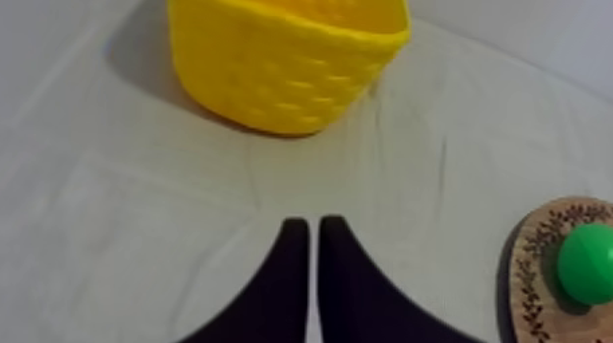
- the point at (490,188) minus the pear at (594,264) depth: 4.1 inches
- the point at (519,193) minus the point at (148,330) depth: 7.4 inches
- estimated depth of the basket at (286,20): 13.6 inches
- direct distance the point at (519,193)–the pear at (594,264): 4.9 inches
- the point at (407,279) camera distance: 14.5 inches
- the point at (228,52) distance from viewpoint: 14.8 inches
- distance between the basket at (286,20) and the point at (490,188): 10.1 inches
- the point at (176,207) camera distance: 14.3 inches
